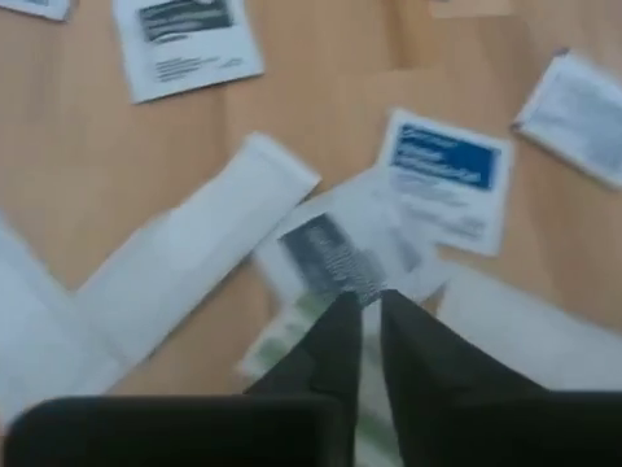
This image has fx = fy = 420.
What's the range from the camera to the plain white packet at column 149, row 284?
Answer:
13.9 cm
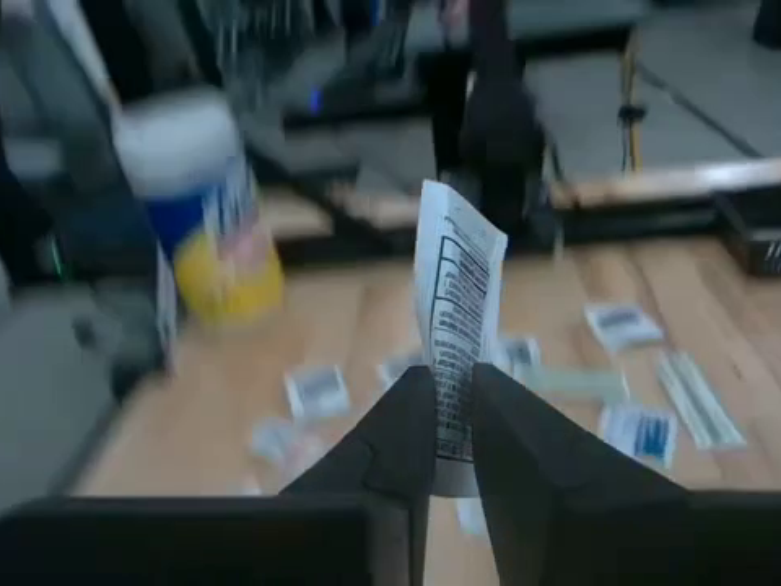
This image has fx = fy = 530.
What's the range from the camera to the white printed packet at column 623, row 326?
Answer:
46.9 cm
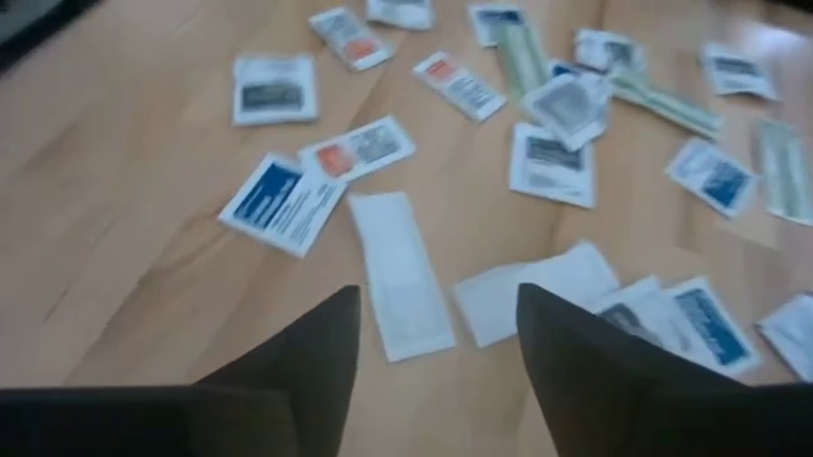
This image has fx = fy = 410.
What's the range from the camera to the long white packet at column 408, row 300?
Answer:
20.2 cm
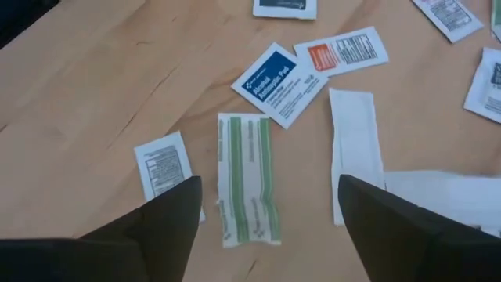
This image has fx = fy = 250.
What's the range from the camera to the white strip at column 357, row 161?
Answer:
16.3 cm
